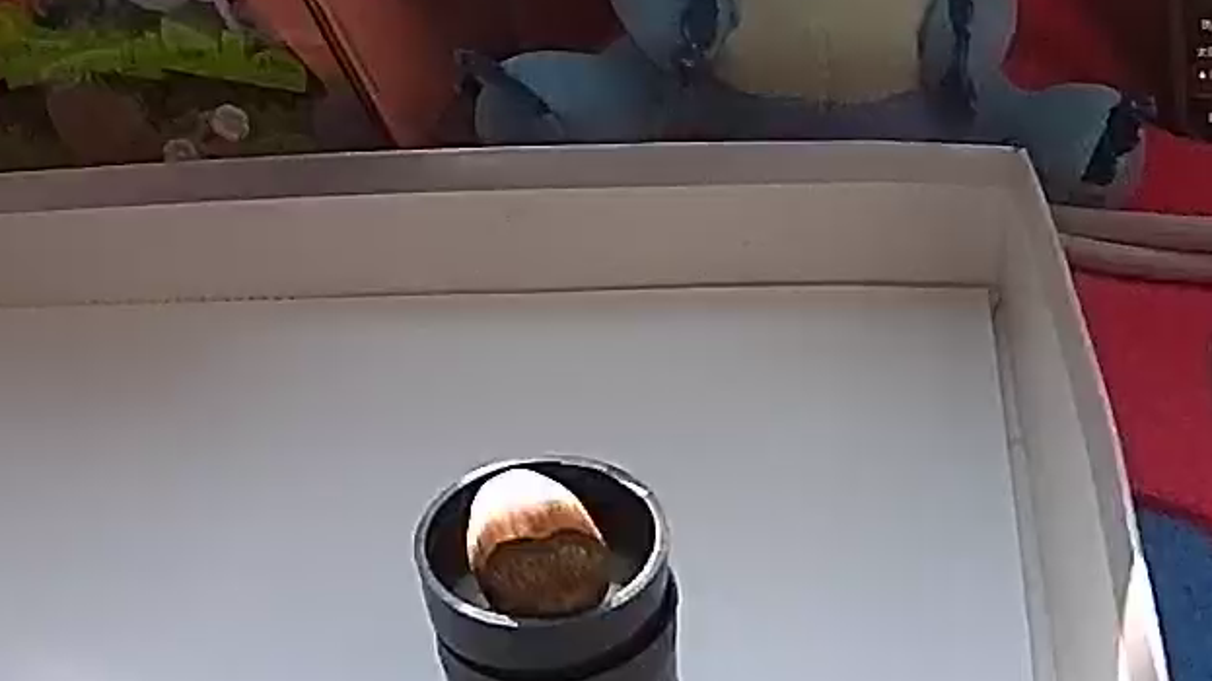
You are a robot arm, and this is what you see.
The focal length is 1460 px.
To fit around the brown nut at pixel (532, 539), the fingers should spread 17 mm.
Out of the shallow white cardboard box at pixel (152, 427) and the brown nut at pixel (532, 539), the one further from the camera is the shallow white cardboard box.
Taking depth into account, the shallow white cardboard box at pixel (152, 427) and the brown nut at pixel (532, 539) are 131 mm apart.
